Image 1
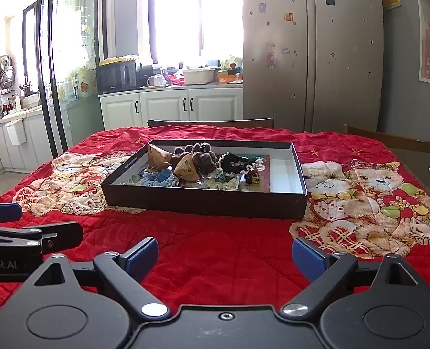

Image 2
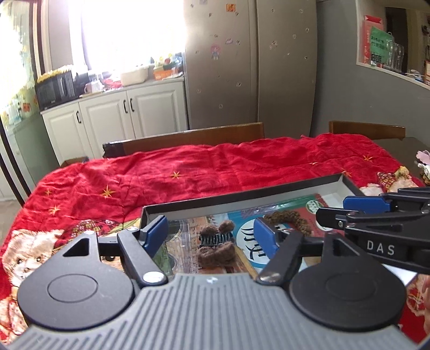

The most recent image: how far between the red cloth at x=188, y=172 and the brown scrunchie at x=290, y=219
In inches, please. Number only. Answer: 8.0
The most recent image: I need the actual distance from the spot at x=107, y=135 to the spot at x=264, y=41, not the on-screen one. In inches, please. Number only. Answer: 56.1
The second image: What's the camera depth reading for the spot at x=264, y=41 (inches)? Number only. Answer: 40.2
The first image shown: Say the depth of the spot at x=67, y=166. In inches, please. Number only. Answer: 21.3
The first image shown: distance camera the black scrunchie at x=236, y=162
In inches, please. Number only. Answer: 17.1
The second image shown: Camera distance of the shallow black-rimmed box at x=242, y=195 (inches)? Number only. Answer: 10.7
